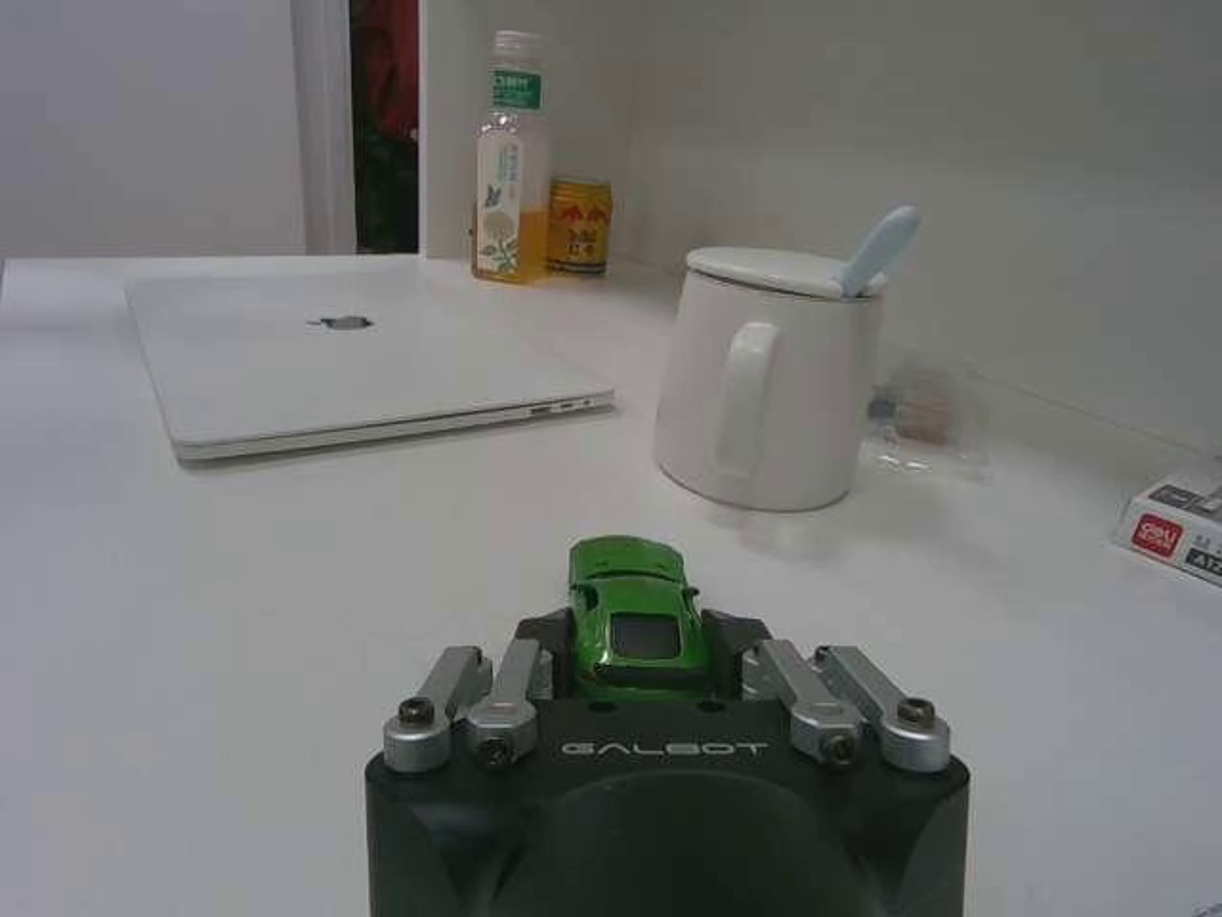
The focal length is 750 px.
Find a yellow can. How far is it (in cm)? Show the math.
Pixel: (579, 220)
Edges: (577, 271), (582, 178)
Size in the image = √((582 - 577)² + (271 - 178)²) = 93 px
True size ≈ 8.4 cm
Distance = focal length × true size / size in the image = 750 × 8.4 / 93 = 67.7 cm
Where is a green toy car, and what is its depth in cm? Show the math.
Pixel: (638, 644)
Edges: (575, 622), (697, 614)
Size in the image = √((697 - 575)² + (622 - 614)²) = 122 px
True size ≈ 3.3 cm
Distance = focal length × true size / size in the image = 750 × 3.3 / 122 = 20.3 cm
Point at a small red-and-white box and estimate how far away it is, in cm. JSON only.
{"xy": [1173, 520], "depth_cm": 30.1}
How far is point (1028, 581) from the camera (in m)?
0.282
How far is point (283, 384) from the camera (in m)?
0.371
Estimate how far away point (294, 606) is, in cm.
22.7
